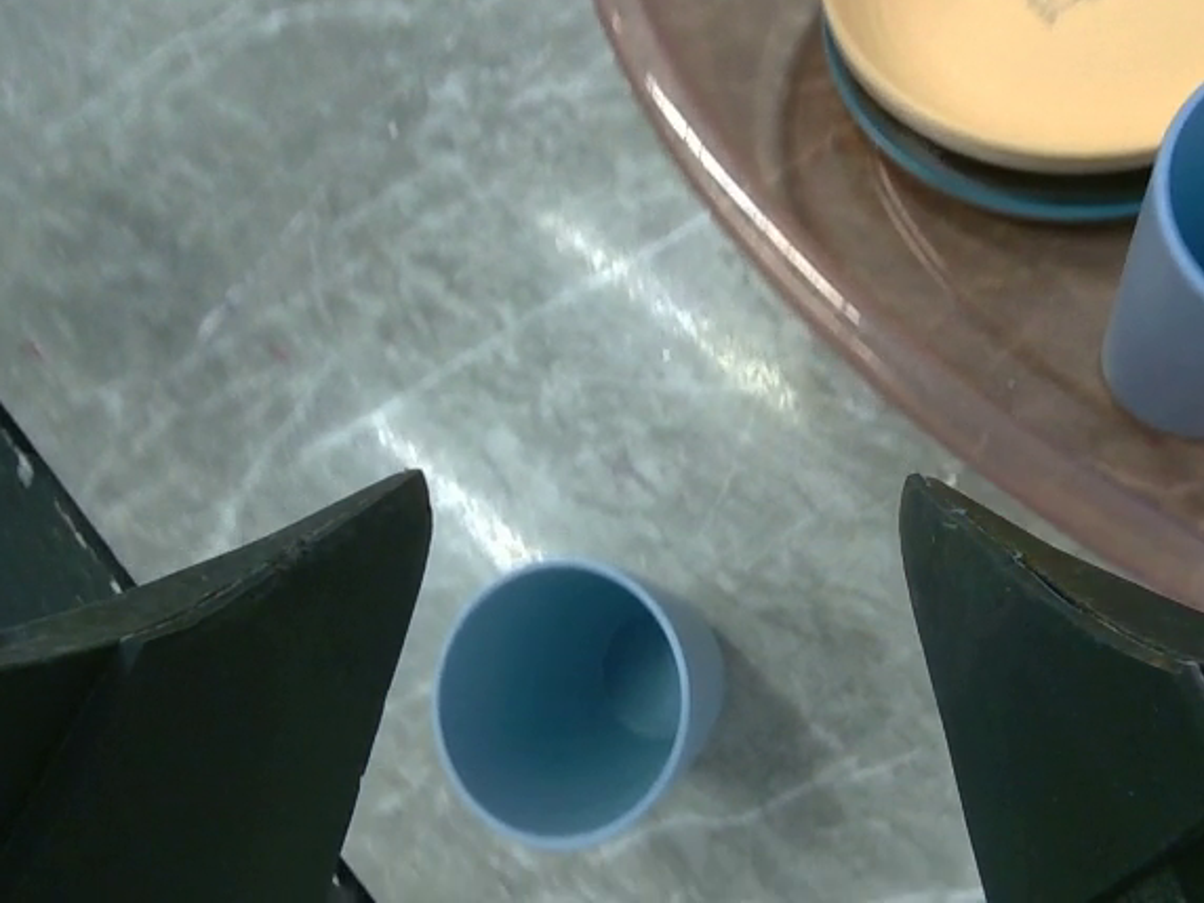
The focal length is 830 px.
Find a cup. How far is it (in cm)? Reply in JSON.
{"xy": [582, 676], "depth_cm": 31.9}
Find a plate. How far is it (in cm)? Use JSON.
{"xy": [1040, 28], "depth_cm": 31.6}
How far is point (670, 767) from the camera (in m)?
0.219
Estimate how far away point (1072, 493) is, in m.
0.308
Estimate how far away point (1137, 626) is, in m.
0.081
